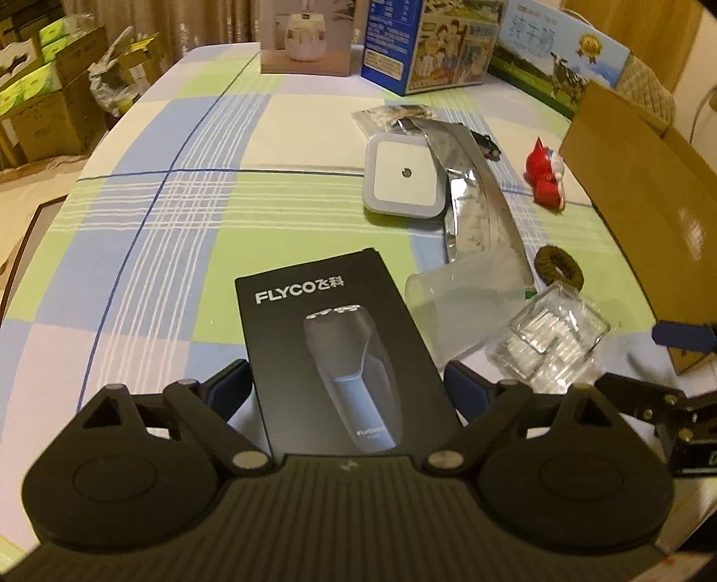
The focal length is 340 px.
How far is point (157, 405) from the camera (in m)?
0.082
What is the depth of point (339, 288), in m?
0.164
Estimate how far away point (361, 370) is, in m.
0.140
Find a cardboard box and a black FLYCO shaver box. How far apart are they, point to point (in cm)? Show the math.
Cardboard box: pixel (421, 45), depth ≈ 35.0 cm
Black FLYCO shaver box: pixel (347, 378), depth ≈ 13.7 cm
Offset across the image ≈ 36.5 cm
Depth offset = 35.0 − 13.7 = 21.3 cm
Total distance = √(offset across the image² + depth offset²) = √(36.5² + 21.3²) = 42.3 cm
